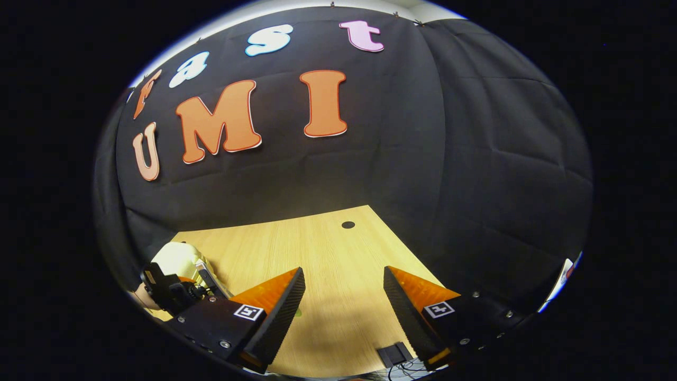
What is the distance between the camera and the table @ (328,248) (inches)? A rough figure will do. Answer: About 21 inches.
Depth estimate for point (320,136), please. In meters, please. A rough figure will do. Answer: About 0.59 meters.
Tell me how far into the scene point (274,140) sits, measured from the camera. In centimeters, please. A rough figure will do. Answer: About 55 centimeters.
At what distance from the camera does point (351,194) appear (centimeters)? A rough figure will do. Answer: About 76 centimeters.
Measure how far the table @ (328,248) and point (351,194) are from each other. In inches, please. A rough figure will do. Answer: About 12 inches.
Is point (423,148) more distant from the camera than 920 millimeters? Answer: No.
